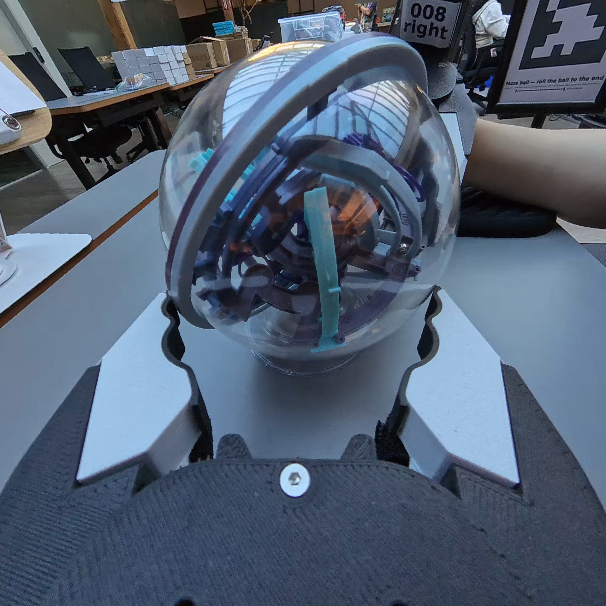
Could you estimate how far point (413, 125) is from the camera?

I'd say 94 mm.

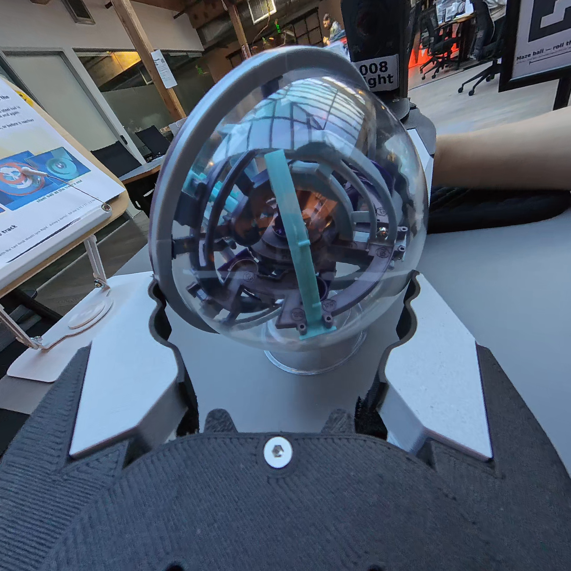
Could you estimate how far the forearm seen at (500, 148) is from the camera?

I'd say 254 mm.

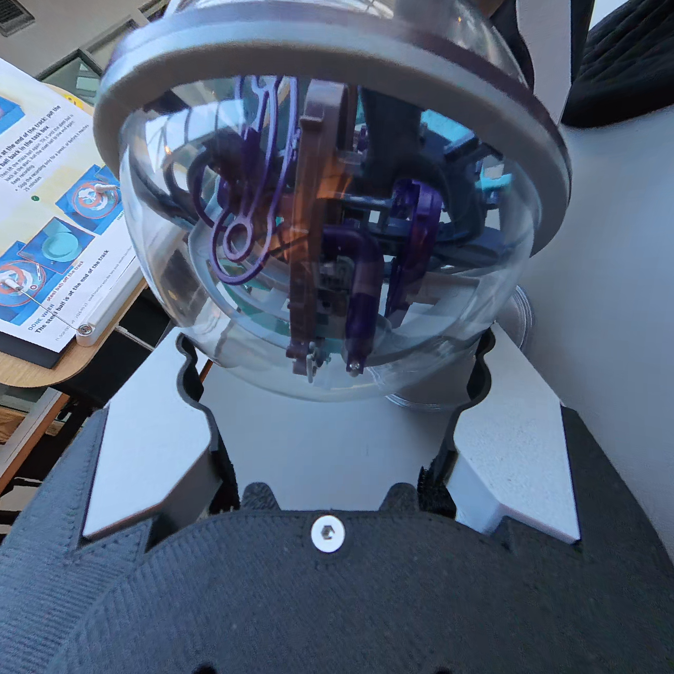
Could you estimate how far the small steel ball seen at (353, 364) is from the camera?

I'd say 96 mm.

